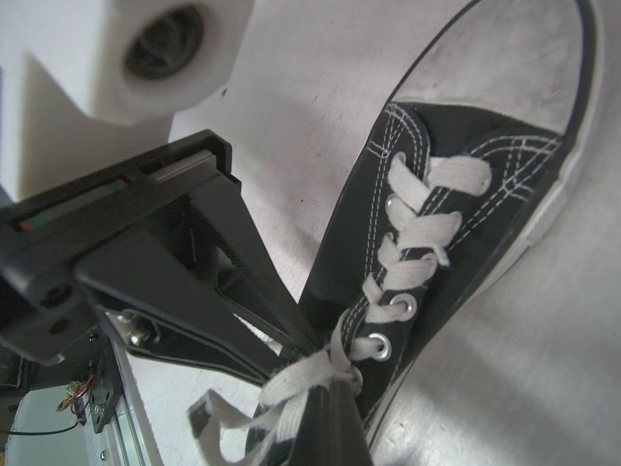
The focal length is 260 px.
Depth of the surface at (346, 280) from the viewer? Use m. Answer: Approximately 0.127 metres.
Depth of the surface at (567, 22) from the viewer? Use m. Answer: Approximately 0.089 metres.
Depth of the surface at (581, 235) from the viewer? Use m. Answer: Approximately 0.101 metres.
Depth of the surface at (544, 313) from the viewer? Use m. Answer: Approximately 0.103 metres.
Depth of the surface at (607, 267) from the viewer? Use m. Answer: Approximately 0.095 metres.
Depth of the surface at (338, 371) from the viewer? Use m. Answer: Approximately 0.096 metres.
